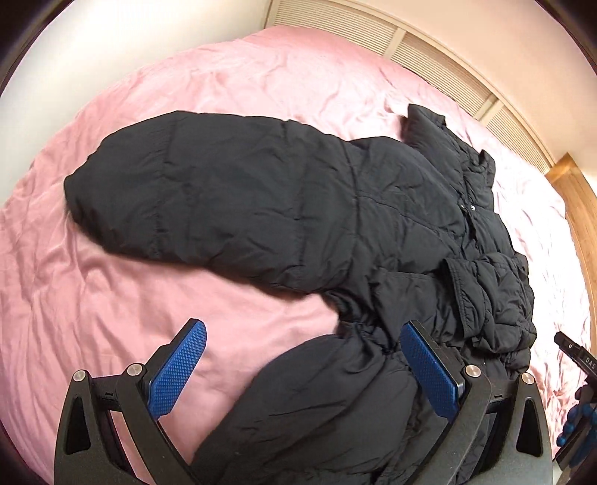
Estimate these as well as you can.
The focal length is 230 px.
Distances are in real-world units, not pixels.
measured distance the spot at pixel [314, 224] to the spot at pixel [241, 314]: 0.112 m
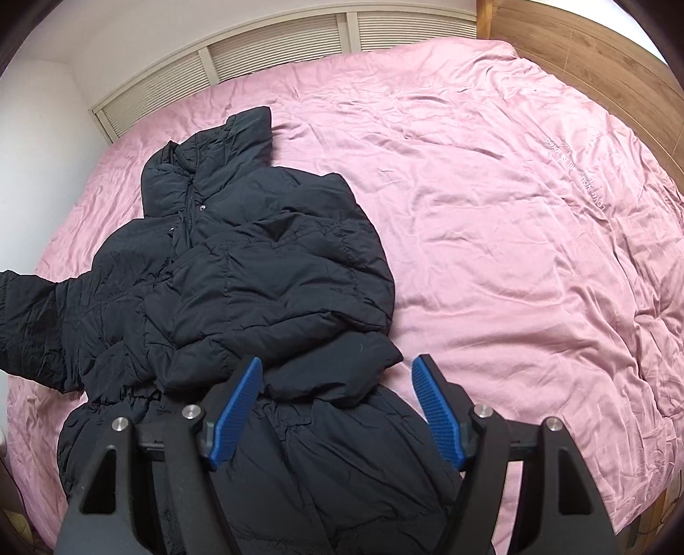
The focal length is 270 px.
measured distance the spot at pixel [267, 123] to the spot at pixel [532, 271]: 0.524 m
